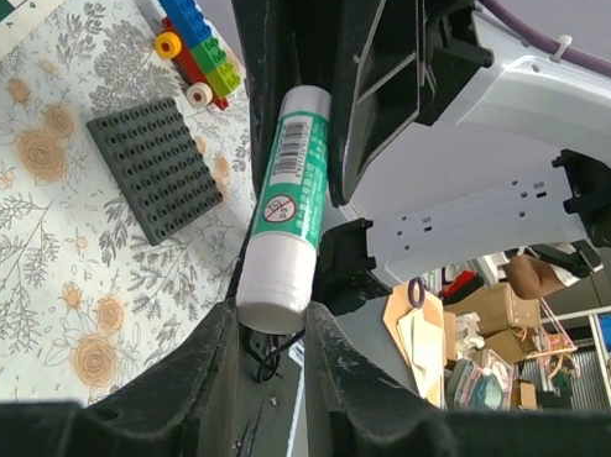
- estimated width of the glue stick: 0.7 inches.
